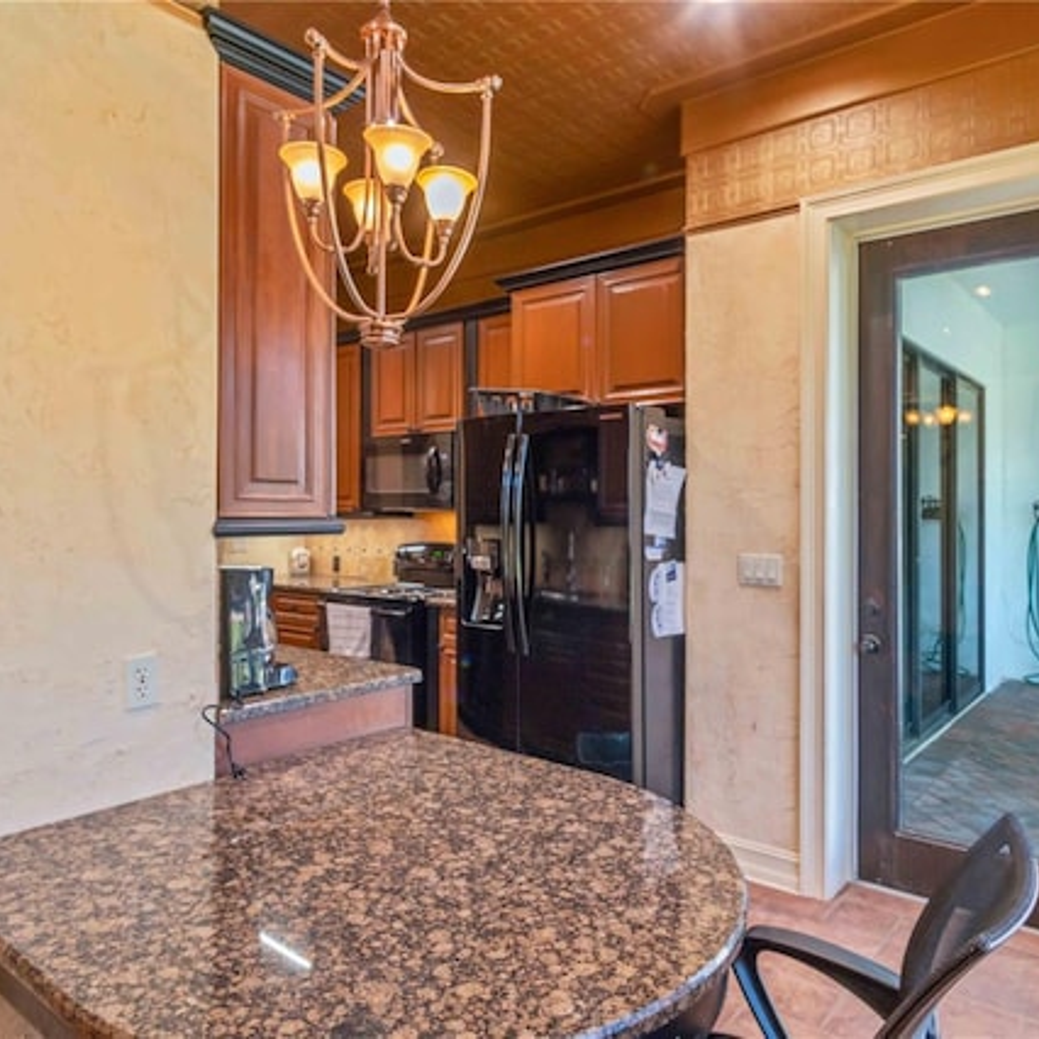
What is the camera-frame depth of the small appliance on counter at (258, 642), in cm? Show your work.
Edges: (254, 566), (257, 696)
True span across the line of sight ≈ 30.6 cm
Span in the image = √((257 − 254)² + (696 − 566)²) = 130 px
Focal length ≈ 810 px
Distance = focal length × true span / span in the image = 810 × 30.6 / 130 = 190.7 cm
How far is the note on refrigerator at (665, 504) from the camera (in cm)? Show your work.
Edges: (668, 461), (655, 537)
True span across the line of sight ≈ 28.9 cm
Span in the image = √((668 − 655)² + (537 − 461)²) = 77 px
Distance = focal length × true span / span in the image = 810 × 28.9 / 77 = 304.0 cm
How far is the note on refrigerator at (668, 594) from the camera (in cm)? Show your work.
Edges: (666, 560), (666, 638)
True span across the line of sight ≈ 29.4 cm
Span in the image = 638 − 560 = 78 px
Distance = focal length × true span / span in the image = 810 × 29.4 / 78 = 305.3 cm
